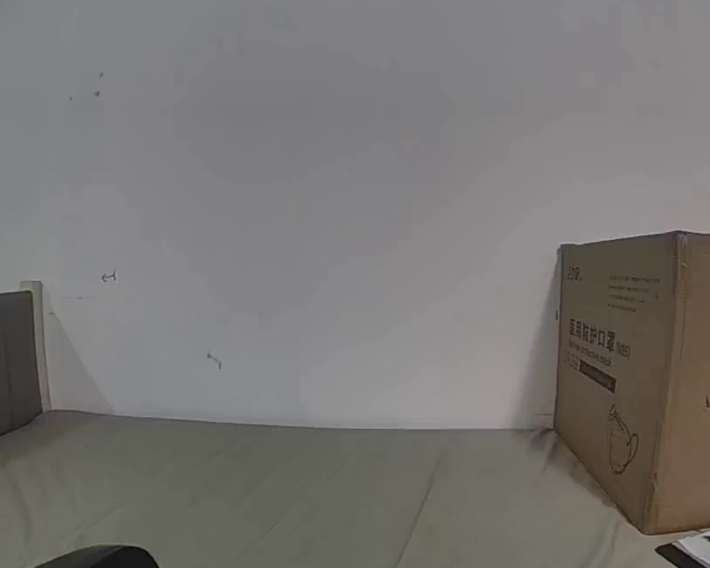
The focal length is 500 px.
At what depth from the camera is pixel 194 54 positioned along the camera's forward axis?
4.333 ft

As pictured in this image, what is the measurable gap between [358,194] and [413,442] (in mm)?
641

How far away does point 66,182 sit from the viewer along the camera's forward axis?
1370 millimetres

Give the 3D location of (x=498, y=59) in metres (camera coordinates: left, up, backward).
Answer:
(-0.371, 0.616, -1.233)

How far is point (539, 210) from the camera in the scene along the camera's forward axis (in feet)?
4.068

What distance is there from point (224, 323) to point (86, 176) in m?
0.629

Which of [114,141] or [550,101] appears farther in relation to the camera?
[114,141]

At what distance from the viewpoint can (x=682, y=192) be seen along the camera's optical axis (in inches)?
46.53

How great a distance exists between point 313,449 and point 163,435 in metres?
0.397

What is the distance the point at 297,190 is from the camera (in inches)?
51.31

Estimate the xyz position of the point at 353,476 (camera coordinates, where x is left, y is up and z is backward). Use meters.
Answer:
(0.010, -0.383, -0.951)

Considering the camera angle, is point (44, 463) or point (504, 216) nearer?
point (44, 463)

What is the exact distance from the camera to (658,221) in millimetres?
1196

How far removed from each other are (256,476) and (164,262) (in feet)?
2.225

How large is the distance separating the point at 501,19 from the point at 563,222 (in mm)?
599

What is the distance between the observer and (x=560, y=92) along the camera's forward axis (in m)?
1.217

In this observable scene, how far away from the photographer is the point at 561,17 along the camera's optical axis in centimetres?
120.4

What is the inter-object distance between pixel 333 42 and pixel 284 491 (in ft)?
3.678

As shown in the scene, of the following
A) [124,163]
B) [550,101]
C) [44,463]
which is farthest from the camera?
[124,163]

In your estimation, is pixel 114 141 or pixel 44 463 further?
pixel 114 141

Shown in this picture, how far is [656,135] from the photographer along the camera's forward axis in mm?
1185

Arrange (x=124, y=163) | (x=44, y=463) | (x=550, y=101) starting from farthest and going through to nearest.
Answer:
1. (x=124, y=163)
2. (x=550, y=101)
3. (x=44, y=463)

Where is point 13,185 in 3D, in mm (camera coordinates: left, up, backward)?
(1128, 329, -1392)
